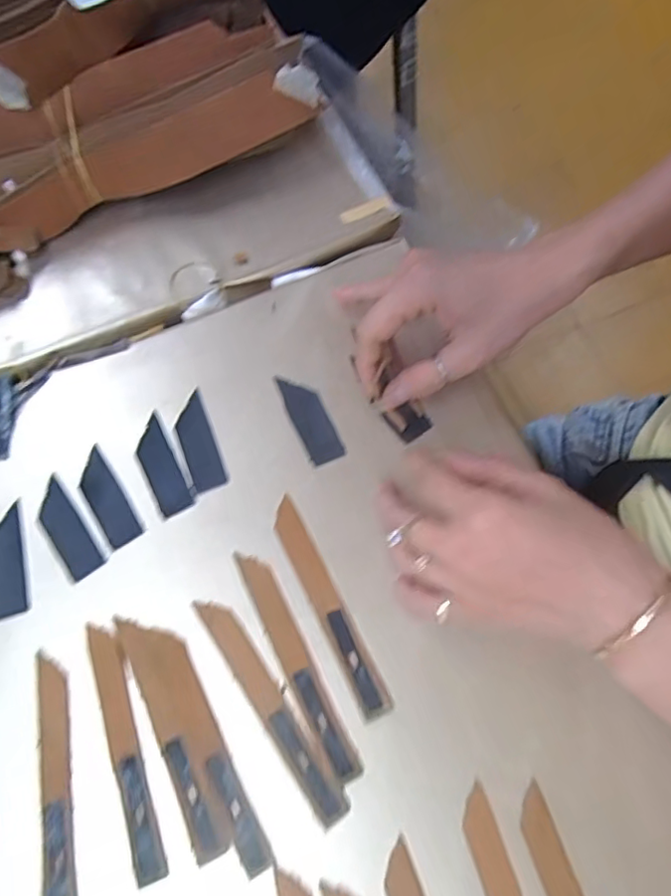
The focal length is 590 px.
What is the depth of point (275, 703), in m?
0.31
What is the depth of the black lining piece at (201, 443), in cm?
36.9
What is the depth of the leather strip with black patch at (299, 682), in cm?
31.6
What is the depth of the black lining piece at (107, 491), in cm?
35.6
